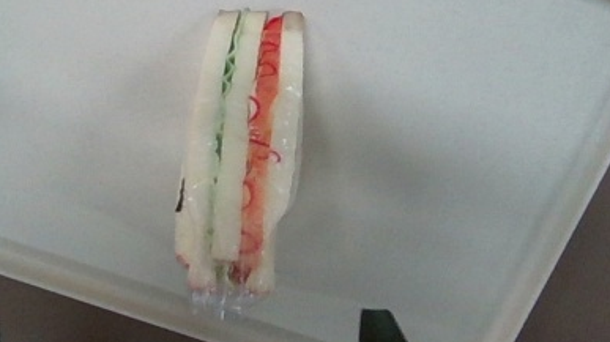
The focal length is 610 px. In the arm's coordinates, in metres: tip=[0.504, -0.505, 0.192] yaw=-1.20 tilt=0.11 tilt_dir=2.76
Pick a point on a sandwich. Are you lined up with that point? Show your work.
Sandwich: pixel (245, 145)
Where the gripper would land: (220, 177)
Gap right in the picture: about 0.011 m
Gap up in the picture: about 0.012 m
Picture right, in the arm's axes = (cos(yaw), sin(yaw)) = (cos(-1.20), sin(-1.20)) = (0.362, -0.932)
Picture up, in the arm's axes = (-sin(yaw), cos(yaw)) = (0.932, 0.362)
Move = gap right * picture right + gap up * picture up = 0.011 * (0.362, -0.932) + 0.012 * (0.932, 0.362) = (0.015, -0.006) m
Goal = tip + move = (0.504, -0.505) + (0.015, -0.006) = (0.519, -0.511) m
Length of the move = sqrt(0.015^2 + (-0.006)^2) = 0.016 m
Lined up (within 0.02 m)? 0.016 < 0.02, so yes
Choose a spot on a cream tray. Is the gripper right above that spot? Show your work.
Cream tray: pixel (37, 51)
Where the gripper would land: (220, 177)
Gap right in the picture: about -0.109 m
Gap up in the picture: about 0.046 m
Picture right, in the arm's axes = (cos(yaw), sin(yaw)) = (cos(-1.20), sin(-1.20)) = (0.362, -0.932)
Picture up, in the arm's axes = (-sin(yaw), cos(yaw)) = (0.932, 0.362)
Move = gap right * picture right + gap up * picture up = -0.109 * (0.362, -0.932) + 0.046 * (0.932, 0.362) = (0.003, 0.118) m
Goal = tip + move = (0.504, -0.505) + (0.003, 0.118) = (0.507, -0.387) m
Length of the move = sqrt(0.003^2 + 0.118^2) = 0.118 m
Lined up (within 0.02 m)? 0.118 >= 0.02, so no
